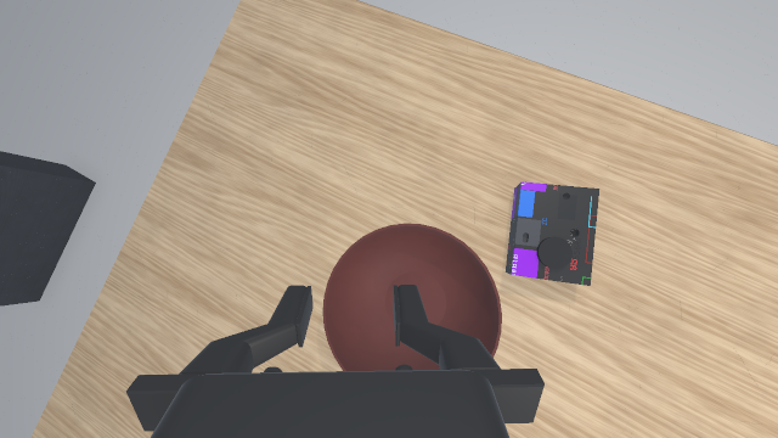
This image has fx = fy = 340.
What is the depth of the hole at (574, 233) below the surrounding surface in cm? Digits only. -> 1.1
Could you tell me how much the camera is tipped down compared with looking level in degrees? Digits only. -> 78
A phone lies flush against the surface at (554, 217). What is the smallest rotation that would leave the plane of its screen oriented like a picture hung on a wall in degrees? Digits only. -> 90
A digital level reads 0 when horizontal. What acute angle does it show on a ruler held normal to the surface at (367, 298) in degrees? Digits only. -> 53
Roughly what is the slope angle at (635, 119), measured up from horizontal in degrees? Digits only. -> 0
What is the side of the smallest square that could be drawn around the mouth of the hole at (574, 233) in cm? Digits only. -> 1.0
